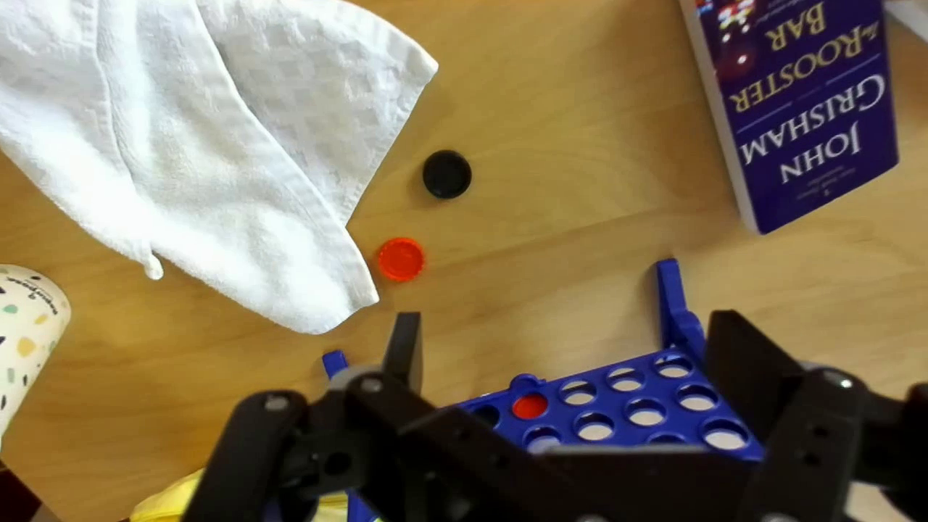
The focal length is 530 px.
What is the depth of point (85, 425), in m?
0.41
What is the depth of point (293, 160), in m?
0.32
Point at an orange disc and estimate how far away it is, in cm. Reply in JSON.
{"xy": [400, 258], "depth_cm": 36.9}
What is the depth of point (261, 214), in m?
0.33
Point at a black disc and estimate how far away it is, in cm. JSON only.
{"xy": [446, 173], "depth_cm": 34.2}
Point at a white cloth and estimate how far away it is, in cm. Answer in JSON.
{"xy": [218, 146], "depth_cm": 30.0}
